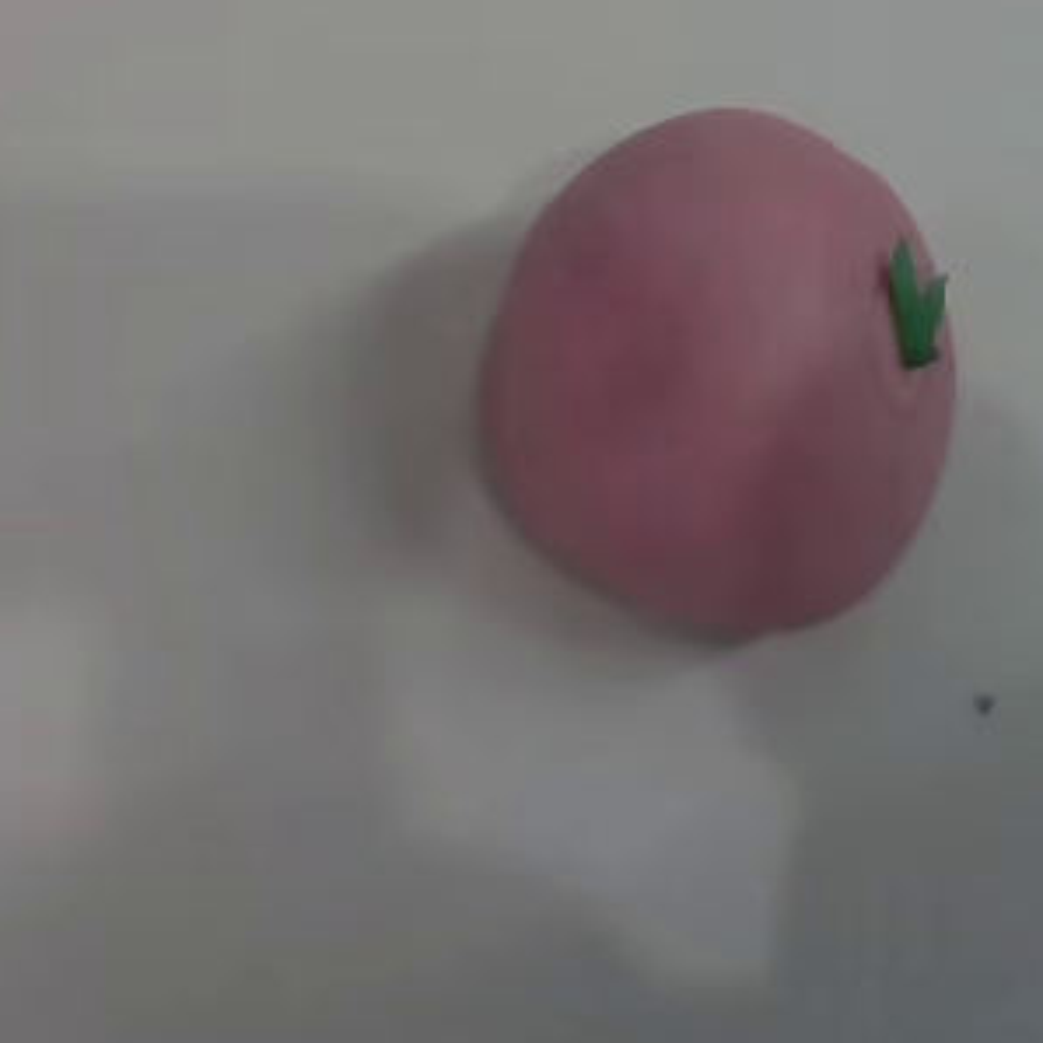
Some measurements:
(1) Does a 10 cm opening suffice to grasp the pink round fruit located at (722, 376) across its width?
Solution: yes
(2) Find the depth of the pink round fruit located at (722, 376).
Solution: I'd say 23.7 cm.
